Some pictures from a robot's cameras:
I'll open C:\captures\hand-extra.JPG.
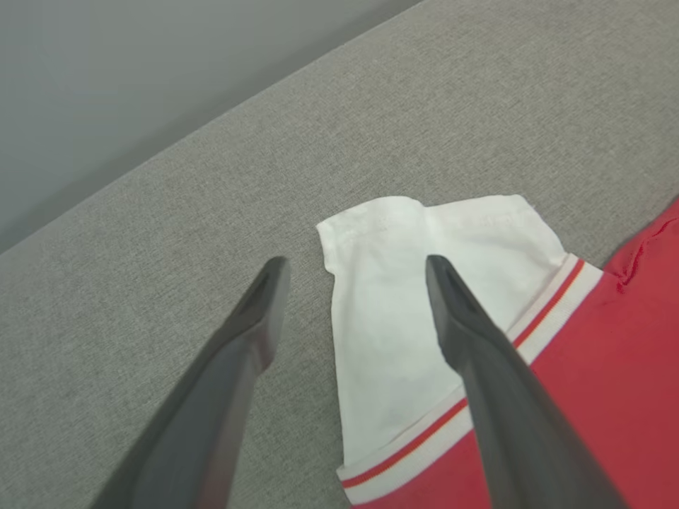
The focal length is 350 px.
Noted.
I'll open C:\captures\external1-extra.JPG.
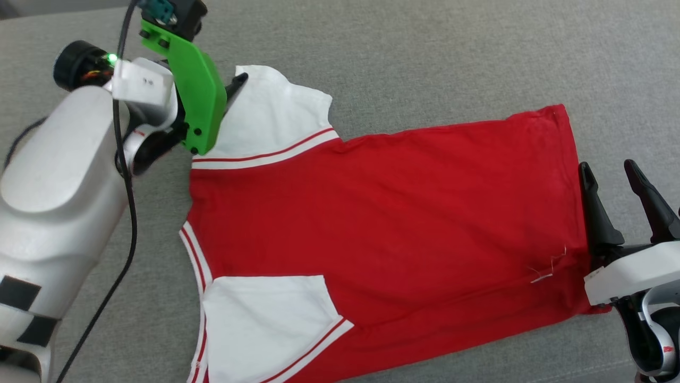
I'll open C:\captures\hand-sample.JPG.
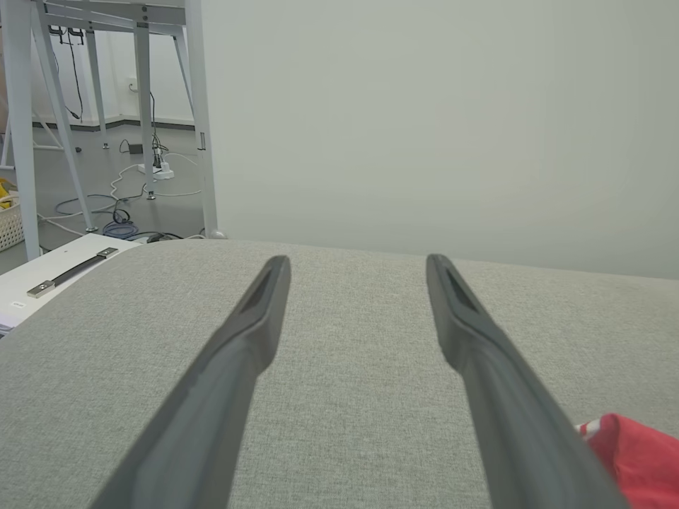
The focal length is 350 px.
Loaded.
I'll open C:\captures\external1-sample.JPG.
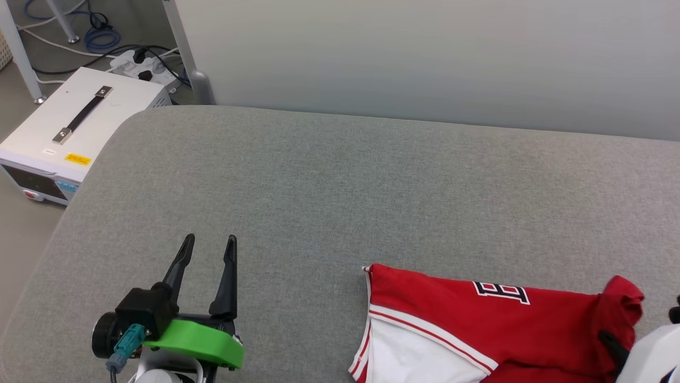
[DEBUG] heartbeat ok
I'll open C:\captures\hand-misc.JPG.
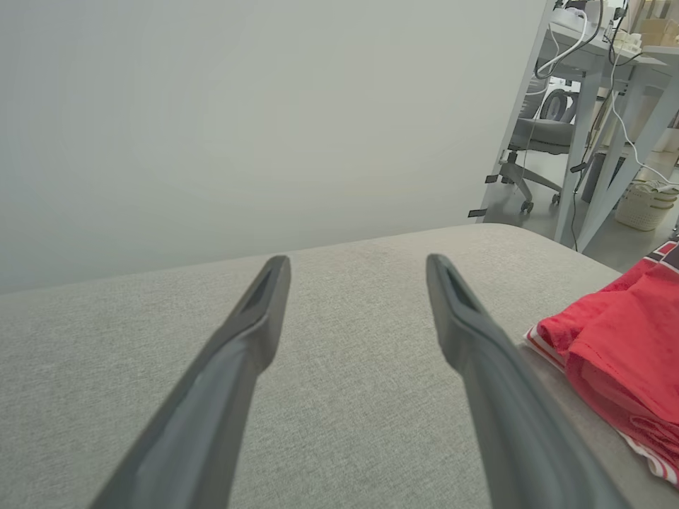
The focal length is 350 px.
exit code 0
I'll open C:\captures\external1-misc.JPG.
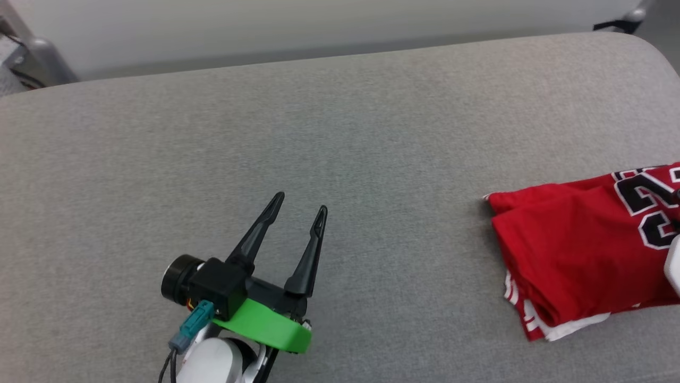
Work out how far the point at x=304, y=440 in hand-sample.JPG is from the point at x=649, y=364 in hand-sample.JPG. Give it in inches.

Approximately 12.8 inches.

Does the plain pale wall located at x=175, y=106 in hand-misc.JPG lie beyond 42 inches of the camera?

No.

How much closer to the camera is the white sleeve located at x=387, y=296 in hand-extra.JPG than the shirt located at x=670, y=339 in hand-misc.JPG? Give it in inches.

3.6 inches.

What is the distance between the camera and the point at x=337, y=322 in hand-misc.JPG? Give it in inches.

Approximately 12.3 inches.

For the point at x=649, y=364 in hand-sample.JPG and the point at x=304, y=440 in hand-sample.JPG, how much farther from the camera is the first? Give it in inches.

Approximately 3.0 inches.

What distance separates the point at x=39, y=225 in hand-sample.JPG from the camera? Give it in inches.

Approximately 49.8 inches.

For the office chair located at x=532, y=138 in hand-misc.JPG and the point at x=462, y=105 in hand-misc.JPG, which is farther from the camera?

The office chair located at x=532, y=138 in hand-misc.JPG.

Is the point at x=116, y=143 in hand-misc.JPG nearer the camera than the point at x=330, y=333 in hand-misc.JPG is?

No.

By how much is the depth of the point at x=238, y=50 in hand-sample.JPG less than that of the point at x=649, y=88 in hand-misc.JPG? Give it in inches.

17.1 inches.

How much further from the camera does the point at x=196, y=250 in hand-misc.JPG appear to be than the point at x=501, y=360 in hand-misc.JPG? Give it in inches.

Approximately 20.7 inches.

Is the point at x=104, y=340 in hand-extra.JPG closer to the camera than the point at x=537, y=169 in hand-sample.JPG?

Yes.

